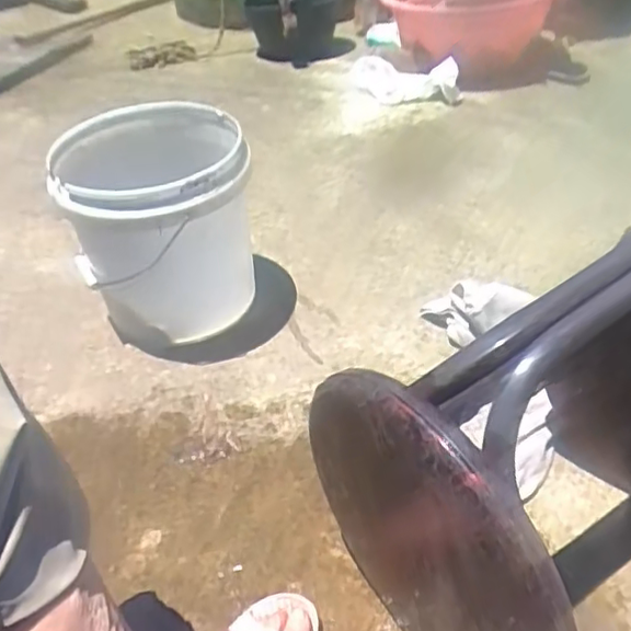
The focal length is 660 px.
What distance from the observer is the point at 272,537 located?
0.75 m

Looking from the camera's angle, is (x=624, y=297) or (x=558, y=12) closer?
(x=624, y=297)

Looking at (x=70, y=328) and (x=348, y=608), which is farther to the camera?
(x=70, y=328)

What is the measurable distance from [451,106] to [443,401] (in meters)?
1.15

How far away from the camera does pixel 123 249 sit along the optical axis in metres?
0.88

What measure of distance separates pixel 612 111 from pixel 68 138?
1.14 m

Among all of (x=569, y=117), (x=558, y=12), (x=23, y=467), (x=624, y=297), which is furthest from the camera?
(x=558, y=12)

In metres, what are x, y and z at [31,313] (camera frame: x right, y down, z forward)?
(-0.468, -0.003, 1.091)

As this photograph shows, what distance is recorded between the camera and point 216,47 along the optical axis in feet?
6.76

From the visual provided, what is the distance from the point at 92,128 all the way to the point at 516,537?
801mm

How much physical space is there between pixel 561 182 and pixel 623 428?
0.63 meters

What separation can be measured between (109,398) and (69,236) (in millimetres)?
478

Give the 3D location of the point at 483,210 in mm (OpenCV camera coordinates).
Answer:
(303, -189, 1196)

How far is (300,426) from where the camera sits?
867mm

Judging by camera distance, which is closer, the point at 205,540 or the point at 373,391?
the point at 373,391

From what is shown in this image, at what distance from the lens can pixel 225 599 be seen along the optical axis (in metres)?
0.70

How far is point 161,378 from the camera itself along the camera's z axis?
0.94 meters

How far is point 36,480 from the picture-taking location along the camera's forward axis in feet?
1.40

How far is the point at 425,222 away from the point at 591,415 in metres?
0.52

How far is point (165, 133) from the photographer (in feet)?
3.10

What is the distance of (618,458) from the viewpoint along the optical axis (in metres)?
0.74

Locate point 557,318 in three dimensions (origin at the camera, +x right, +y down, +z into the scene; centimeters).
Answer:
(17.1, 0.2, 47.0)

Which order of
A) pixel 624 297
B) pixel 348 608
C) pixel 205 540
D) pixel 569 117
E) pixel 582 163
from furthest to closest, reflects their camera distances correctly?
1. pixel 569 117
2. pixel 582 163
3. pixel 205 540
4. pixel 348 608
5. pixel 624 297
